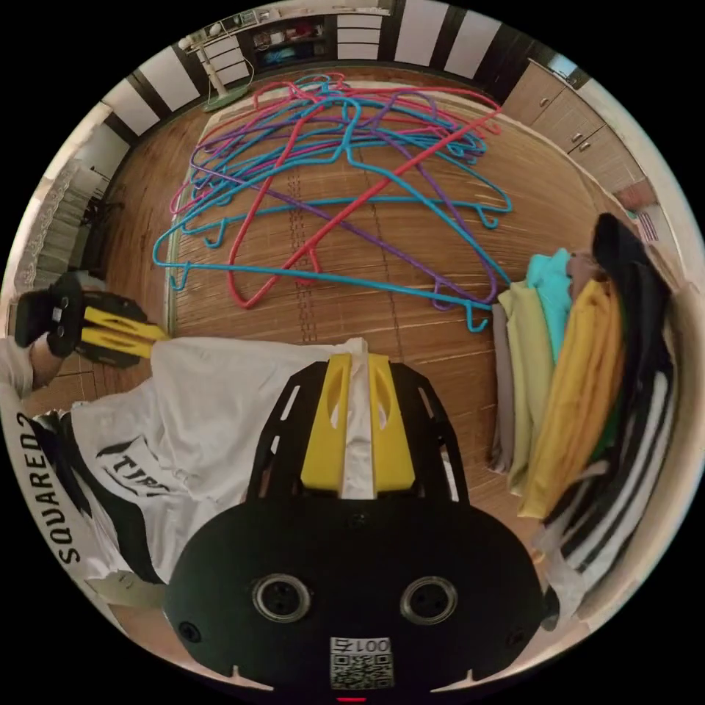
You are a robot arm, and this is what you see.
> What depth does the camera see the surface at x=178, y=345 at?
19.0 centimetres
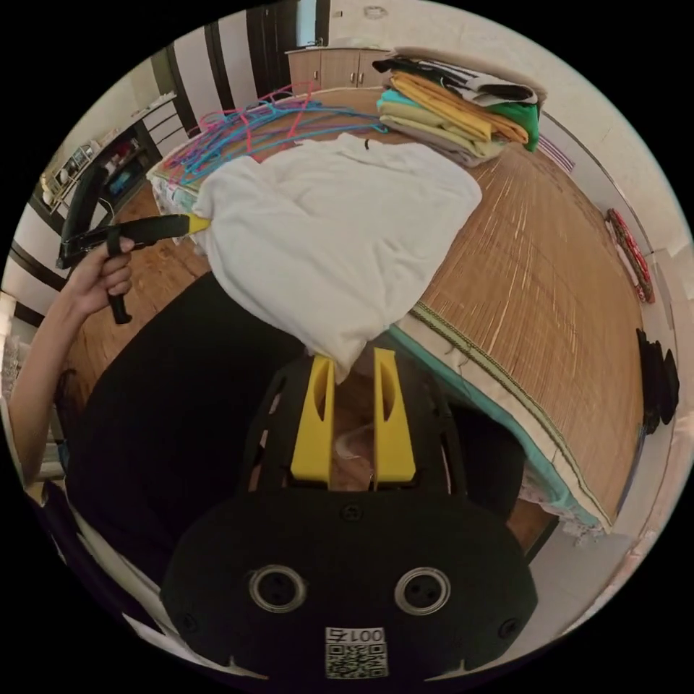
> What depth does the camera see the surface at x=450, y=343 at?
18.1 centimetres
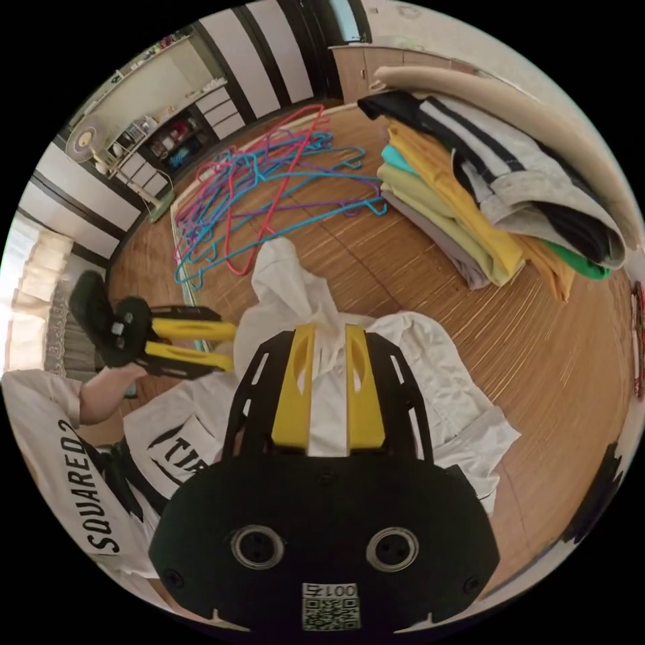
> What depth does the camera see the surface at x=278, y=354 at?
9.1 centimetres
